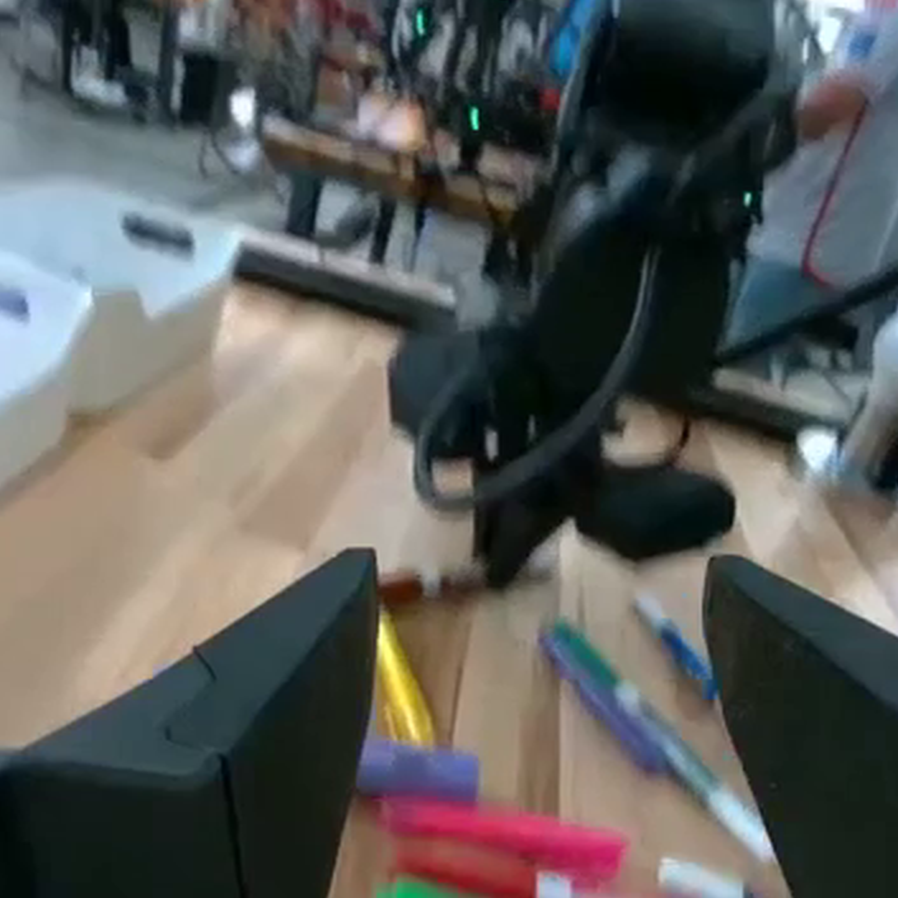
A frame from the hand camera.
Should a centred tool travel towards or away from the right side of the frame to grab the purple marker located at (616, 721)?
towards

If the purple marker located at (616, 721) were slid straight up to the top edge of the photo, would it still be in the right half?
yes

